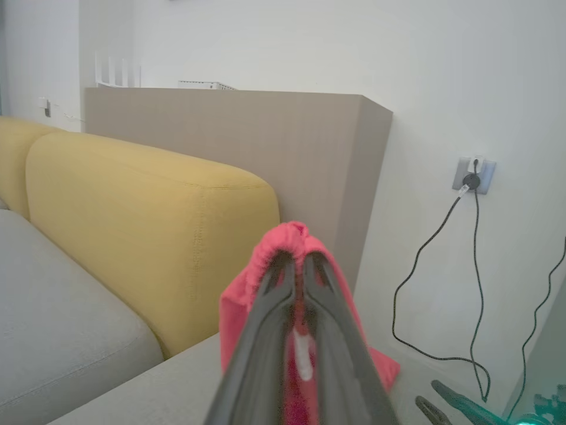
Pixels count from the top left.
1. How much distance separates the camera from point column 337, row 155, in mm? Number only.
725
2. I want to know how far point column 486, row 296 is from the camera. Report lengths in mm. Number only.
752
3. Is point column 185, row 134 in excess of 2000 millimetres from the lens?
Nope.
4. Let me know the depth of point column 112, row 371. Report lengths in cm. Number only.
53.8
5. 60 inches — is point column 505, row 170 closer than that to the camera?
Yep.
